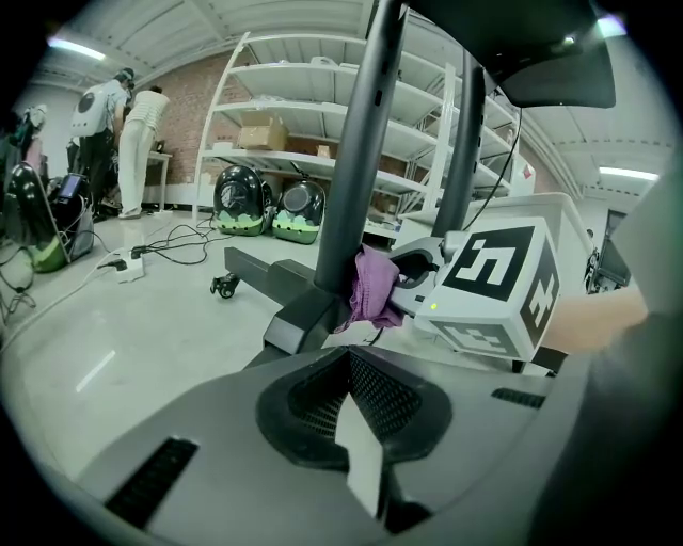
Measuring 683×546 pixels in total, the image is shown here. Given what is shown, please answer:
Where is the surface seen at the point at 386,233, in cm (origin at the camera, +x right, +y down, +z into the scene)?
(34.1, -29.0, 126.6)

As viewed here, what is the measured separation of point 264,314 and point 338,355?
0.293 metres

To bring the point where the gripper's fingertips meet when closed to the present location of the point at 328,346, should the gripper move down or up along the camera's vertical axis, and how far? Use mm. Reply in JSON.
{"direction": "down", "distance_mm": 91}

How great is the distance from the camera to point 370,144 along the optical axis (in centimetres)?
14.4

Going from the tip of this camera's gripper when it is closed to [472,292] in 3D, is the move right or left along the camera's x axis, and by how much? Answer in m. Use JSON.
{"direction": "right", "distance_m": 0.065}

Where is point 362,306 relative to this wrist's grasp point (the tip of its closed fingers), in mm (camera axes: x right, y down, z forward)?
(11, -13, 57)

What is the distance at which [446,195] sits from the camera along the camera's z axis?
0.780ft

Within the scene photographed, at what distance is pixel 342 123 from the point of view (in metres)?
1.080

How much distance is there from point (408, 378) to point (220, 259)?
0.687 meters

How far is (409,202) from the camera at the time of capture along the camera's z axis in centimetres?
159.3

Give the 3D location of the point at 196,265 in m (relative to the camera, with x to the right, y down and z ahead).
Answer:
(-0.507, -0.013, 0.440)

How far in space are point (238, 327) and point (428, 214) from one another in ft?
2.917

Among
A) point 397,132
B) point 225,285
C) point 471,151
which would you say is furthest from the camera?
point 397,132

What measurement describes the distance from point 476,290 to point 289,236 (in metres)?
0.987

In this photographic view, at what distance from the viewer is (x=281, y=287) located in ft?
0.799

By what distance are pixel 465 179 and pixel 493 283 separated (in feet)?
0.802

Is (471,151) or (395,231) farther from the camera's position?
(395,231)

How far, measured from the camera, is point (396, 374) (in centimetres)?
6.4

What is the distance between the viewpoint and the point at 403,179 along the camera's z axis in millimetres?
1110

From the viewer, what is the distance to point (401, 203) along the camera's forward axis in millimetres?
1725

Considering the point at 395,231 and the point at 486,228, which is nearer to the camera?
the point at 486,228

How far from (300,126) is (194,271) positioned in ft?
5.215

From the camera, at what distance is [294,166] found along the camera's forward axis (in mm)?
947

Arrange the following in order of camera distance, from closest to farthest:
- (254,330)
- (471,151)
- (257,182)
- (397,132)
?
(471,151) → (254,330) → (257,182) → (397,132)

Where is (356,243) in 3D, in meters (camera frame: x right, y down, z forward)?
(0.014, -0.029, 0.186)

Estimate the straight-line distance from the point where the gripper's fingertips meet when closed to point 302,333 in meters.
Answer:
0.044

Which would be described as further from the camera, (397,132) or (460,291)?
(397,132)
